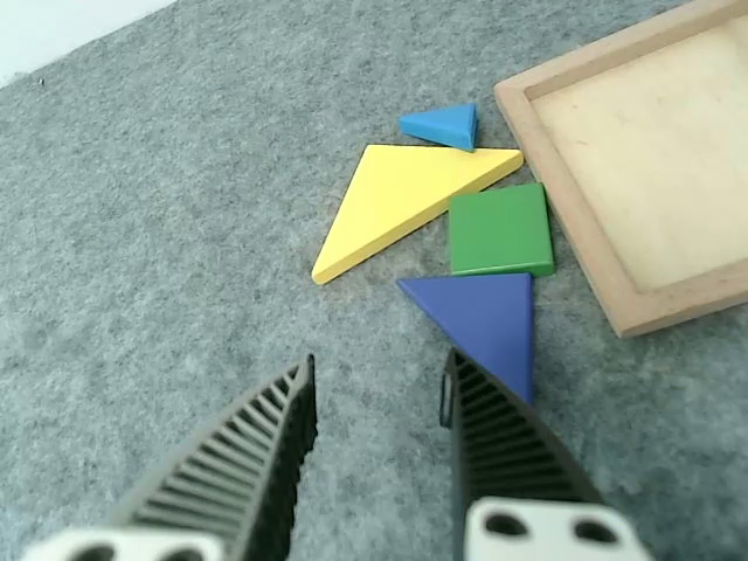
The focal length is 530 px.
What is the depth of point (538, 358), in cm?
16.3
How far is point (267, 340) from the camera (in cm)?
19.8
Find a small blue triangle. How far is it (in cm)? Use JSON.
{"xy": [450, 125], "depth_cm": 20.8}
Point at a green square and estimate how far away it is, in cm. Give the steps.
Position in the image: (499, 234)
Opposite edges: (448, 234), (549, 228)
Size in the image = √((549 - 448)² + (234 - 228)²) = 101 px
Physical size ≈ 3.4 cm
Distance from the camera = focal length × physical size / size in the image = 530 × 3.4 / 101 = 17.8 cm
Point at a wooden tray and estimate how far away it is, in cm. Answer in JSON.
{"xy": [629, 125], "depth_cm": 18.5}
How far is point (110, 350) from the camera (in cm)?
22.3
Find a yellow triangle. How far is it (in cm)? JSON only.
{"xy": [401, 187], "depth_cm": 20.7}
